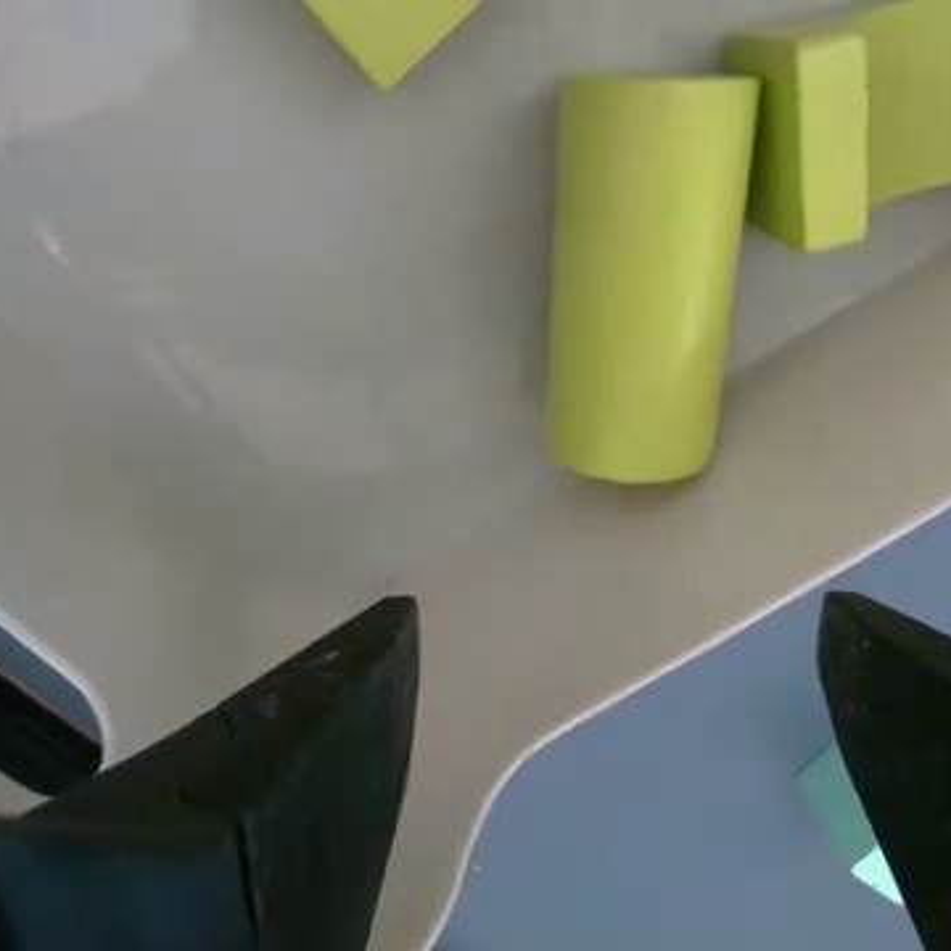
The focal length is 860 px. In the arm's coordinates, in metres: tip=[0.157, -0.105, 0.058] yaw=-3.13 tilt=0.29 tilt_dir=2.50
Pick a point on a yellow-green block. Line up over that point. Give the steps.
Yellow-green block: at (653, 133)
Where the gripper would land: (518, 423)
Offset right in the picture ≈ 0.015 m
Offset up in the picture ≈ 0.054 m
Picture right, in the arm's axes = (cos(yaw), sin(yaw)) = (cos(-3.13), sin(-3.13)) = (-1.000, -0.012)
Picture up, in the arm's axes = (-sin(yaw), cos(yaw)) = (0.012, -1.000)
Move = offset right · picture right + offset up · picture up = 0.015 · (-1.000, -0.012) + 0.054 · (0.012, -1.000) = (-0.014, -0.054) m
Goal = tip + move = (0.157, -0.105) + (-0.014, -0.054) = (0.143, -0.159) m
Length of the move = √((-0.014)² + (-0.054)²) = 0.056 m
Lined up before the move (within 0.02 m)? 0.056 ≥ 0.02, so no
